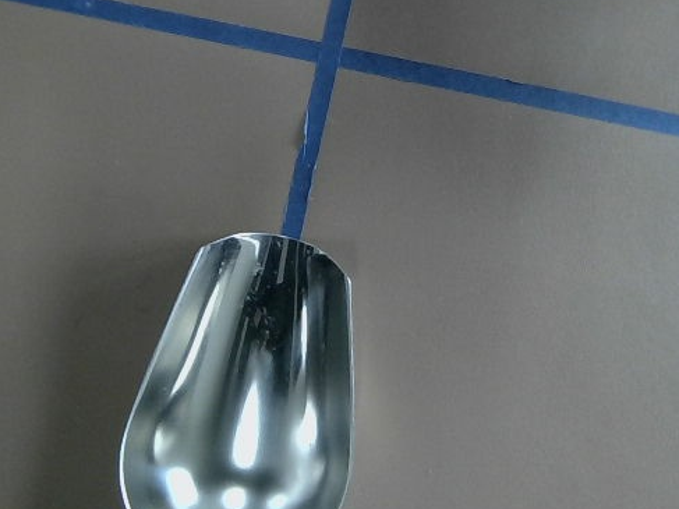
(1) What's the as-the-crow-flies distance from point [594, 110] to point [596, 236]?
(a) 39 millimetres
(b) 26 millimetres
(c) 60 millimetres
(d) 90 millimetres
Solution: (c)
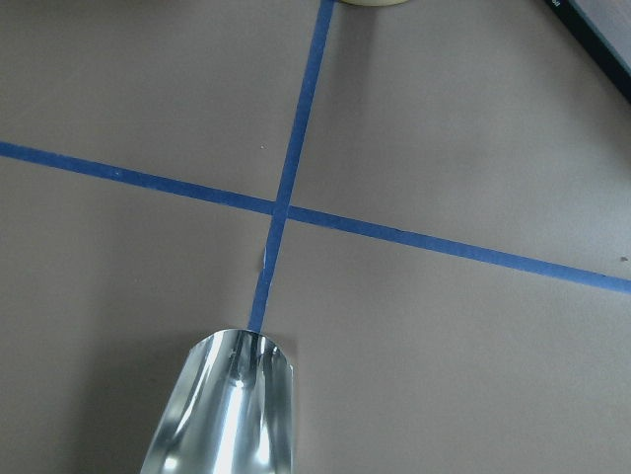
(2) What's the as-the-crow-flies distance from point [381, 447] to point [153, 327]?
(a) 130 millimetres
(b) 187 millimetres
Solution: (b)
